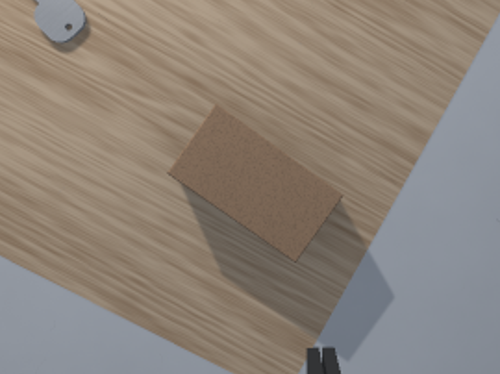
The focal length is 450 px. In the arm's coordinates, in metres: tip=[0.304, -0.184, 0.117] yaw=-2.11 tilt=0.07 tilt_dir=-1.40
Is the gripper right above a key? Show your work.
Key: at (52, 10)
Where the gripper would land: (289, 269)
Error right in the image ≈ -0.133 m
Error up in the image ≈ 0.151 m
Image right, in the arm's axes = (cos(yaw), sin(yaw)) = (cos(-2.11), sin(-2.11)) = (-0.513, -0.858)
Image up, in the arm's axes = (-sin(yaw), cos(yaw)) = (0.858, -0.513)
Move = error right × image right + error up × image up = -0.133 × (-0.513, -0.858) + 0.151 × (0.858, -0.513) = (0.198, 0.037) m
New position = tip + move = (0.304, -0.184) + (0.198, 0.037) = (0.502, -0.147) m
Distance to move = √(0.198² + 0.037²) = 0.201 m
Lined up (within 0.02 m)? 0.201 ≥ 0.02, so no
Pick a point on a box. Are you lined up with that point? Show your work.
Box: at (254, 184)
Where the gripper would land: (289, 269)
Error right in the image ≈ -0.020 m
Error up in the image ≈ 0.053 m
Image right, in the arm's axes = (cos(yaw), sin(yaw)) = (cos(-2.11), sin(-2.11)) = (-0.513, -0.858)
Image up, in the arm's axes = (-sin(yaw), cos(yaw)) = (0.858, -0.513)
Move = error right × image right + error up × image up = -0.020 × (-0.513, -0.858) + 0.053 × (0.858, -0.513) = (0.056, -0.010) m
New position = tip + move = (0.304, -0.184) + (0.056, -0.010) = (0.360, -0.194) m
Distance to move = √(0.056² + (-0.010)²) = 0.057 m
Lined up (within 0.02 m)? 0.057 ≥ 0.02, so no
